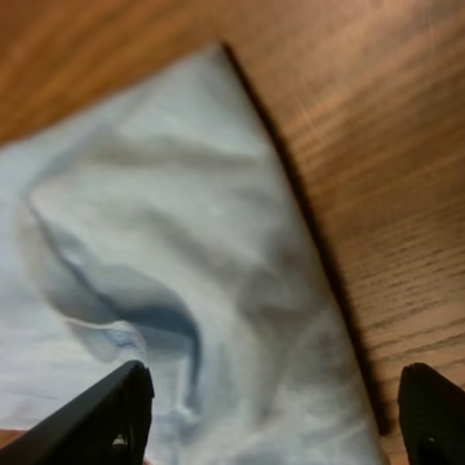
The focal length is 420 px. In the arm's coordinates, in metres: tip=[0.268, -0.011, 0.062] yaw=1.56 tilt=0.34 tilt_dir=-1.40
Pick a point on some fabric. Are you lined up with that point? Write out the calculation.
Fabric: pixel (106, 247)
Going straight down, the gripper lands at: (338, 239)
Offset right in the image ≈ -0.095 m
Offset up in the image ≈ -0.014 m
Image right, in the arm's axes = (cos(yaw), sin(yaw)) = (cos(1.56), sin(1.56)) = (0.011, 1.000)
Image up, in the arm's axes = (-sin(yaw), cos(yaw)) = (-1.000, 0.011)
Move = offset right × image right + offset up × image up = -0.095 × (0.011, 1.000) + (-0.014) × (-1.000, 0.011) = (0.013, -0.095) m
New position = tip + move = (0.268, -0.011) + (0.013, -0.095) = (0.281, -0.106) m
Distance to move = √(0.013² + (-0.095)²) = 0.096 m
Lined up (within 0.02 m)? 0.096 ≥ 0.02, so no
